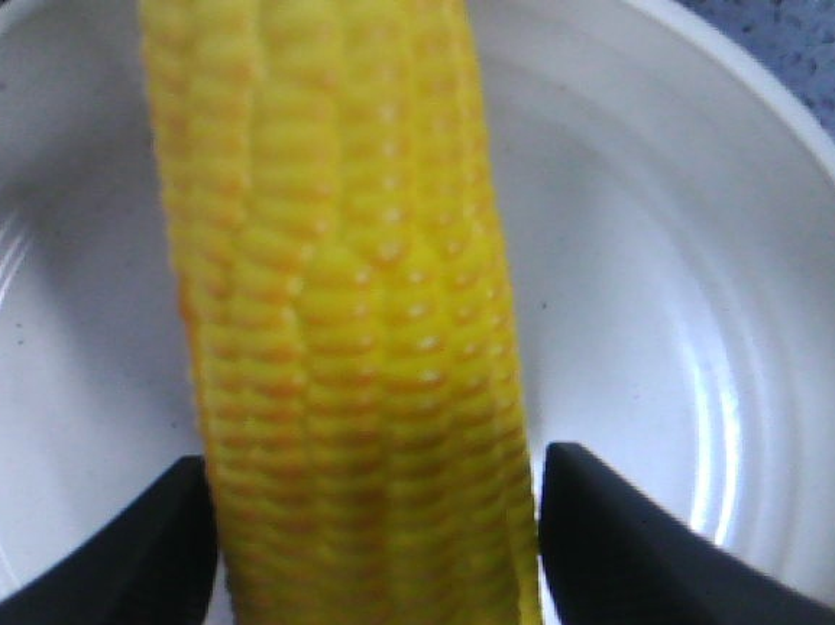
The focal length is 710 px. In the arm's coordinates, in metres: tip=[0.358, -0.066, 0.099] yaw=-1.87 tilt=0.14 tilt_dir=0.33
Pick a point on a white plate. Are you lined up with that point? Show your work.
White plate: pixel (683, 290)
Spot straight below the gripper: (376, 502)
Offset right in the image ≈ 0.050 m
Offset up in the image ≈ 0.036 m
Image right, in the arm's axes = (cos(yaw), sin(yaw)) = (cos(-1.87), sin(-1.87)) = (-0.295, -0.956)
Image up, in the arm's axes = (-sin(yaw), cos(yaw)) = (0.956, -0.295)
Move = offset right × image right + offset up × image up = 0.050 × (-0.295, -0.956) + 0.036 × (0.956, -0.295) = (0.020, -0.058) m
Target = tip + move = (0.358, -0.066) + (0.020, -0.058) = (0.378, -0.124) m
Length of the move = √(0.020² + (-0.058)²) = 0.061 m
Lined up (within 0.02 m)? 0.061 ≥ 0.02, so no
